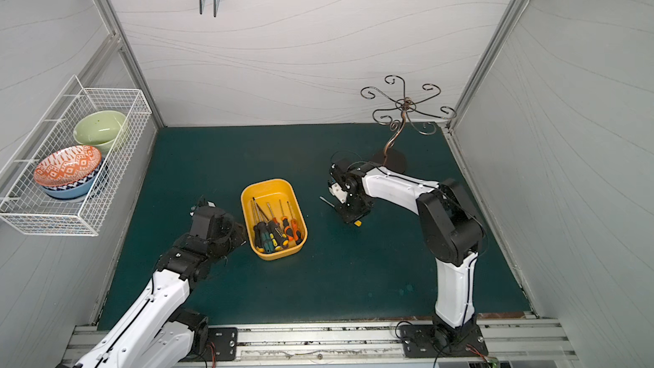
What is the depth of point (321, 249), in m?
0.912
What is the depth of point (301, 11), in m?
0.915
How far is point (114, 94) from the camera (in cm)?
78.0
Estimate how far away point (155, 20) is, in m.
0.921
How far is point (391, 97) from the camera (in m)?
0.865
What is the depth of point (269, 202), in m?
1.009
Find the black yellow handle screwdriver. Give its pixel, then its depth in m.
(258, 227), 0.920 m
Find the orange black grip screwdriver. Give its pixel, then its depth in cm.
(296, 235), 90.6 cm
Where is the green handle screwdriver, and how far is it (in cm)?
(263, 230), 90.9 cm
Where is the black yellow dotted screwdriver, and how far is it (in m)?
(278, 233), 0.890 m
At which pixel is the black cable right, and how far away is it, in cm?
(396, 327), 76.1 cm
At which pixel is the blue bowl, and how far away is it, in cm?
(80, 187), 58.5 cm
